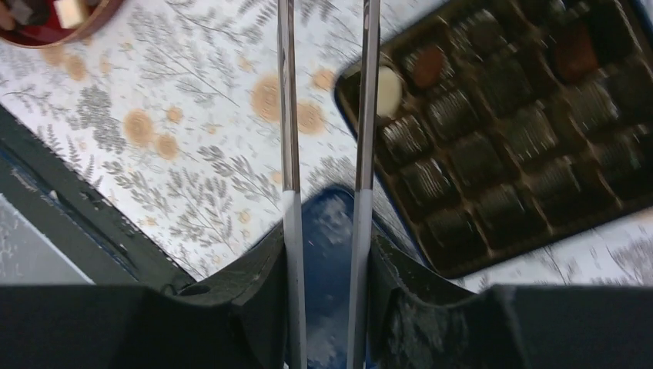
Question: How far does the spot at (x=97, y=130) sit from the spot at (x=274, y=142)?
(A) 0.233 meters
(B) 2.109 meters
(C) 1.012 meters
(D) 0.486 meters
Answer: A

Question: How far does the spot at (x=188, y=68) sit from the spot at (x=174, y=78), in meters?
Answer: 0.020 meters

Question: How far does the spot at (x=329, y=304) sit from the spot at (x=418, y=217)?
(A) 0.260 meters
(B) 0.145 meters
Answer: B

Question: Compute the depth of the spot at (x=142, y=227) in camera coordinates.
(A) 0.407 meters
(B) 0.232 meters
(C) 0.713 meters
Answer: A

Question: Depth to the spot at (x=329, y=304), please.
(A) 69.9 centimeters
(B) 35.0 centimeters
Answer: B

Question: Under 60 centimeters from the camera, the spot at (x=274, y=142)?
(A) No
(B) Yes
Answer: B

